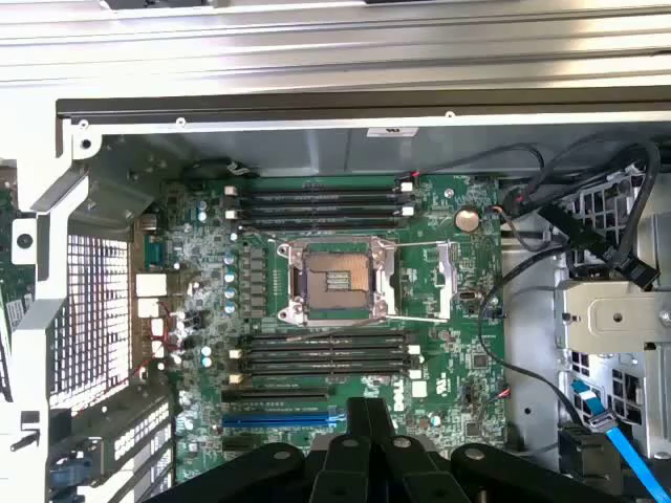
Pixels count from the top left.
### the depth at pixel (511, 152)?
That's 28.5 cm.

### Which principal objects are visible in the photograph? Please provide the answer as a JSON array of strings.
["green motherboard", "processor socket", "memory slots", "blue expansion slot", "black cables", "blue cable", "metal chassis", "black gripper"]

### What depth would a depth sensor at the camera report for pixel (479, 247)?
About 35.7 cm from the camera.

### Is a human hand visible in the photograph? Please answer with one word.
No

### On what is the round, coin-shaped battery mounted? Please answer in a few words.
On the green circuit board

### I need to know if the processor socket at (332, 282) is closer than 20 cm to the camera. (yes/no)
No

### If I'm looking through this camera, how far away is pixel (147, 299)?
32.9 cm.

